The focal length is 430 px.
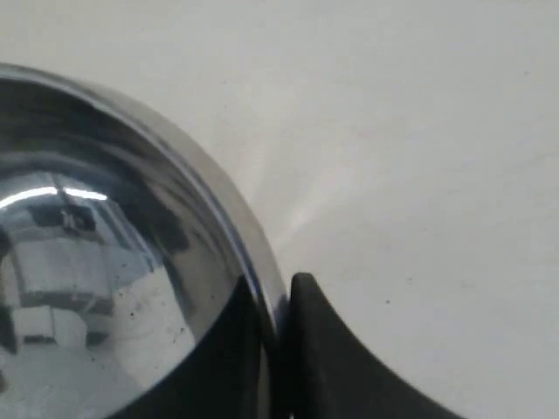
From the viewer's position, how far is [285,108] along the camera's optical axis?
0.451 ft

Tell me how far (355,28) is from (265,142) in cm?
4.4

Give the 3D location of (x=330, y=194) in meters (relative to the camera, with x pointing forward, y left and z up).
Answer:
(0.138, -0.017, -0.001)

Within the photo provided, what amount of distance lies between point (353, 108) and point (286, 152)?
2.5 cm

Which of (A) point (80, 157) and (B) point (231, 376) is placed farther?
(A) point (80, 157)

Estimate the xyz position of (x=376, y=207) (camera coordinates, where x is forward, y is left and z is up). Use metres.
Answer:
(0.135, -0.031, -0.005)

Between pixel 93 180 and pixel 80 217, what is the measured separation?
1.2 cm

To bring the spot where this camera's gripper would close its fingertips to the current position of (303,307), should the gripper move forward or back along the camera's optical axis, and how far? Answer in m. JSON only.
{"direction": "back", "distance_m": 0.025}

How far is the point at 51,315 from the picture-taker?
0.135m

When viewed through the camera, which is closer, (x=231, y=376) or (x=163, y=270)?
(x=231, y=376)

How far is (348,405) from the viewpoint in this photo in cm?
6.2

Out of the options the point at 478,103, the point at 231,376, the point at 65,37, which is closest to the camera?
the point at 231,376

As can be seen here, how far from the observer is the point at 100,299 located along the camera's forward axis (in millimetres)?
135

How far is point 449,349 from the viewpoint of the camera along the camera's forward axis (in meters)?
0.136

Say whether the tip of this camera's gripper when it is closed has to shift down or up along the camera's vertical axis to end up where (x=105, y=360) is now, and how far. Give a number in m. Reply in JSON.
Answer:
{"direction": "down", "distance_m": 0.020}

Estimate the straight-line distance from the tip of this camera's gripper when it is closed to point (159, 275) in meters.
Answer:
0.040

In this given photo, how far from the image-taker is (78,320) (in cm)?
13.5

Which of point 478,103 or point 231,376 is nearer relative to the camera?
point 231,376

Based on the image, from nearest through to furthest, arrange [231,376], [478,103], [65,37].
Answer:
[231,376], [478,103], [65,37]

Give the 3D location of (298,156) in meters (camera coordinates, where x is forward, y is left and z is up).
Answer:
(0.139, -0.006, 0.011)

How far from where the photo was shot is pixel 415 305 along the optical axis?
0.448ft

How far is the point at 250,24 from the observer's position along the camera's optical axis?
0.136m

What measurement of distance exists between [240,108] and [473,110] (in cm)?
7.1

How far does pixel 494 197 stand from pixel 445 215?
0.015m

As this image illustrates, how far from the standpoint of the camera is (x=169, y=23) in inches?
5.60

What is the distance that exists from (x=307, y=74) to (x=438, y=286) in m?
0.077

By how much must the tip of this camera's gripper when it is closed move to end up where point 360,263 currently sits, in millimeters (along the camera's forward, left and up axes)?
(18, -27, 9)
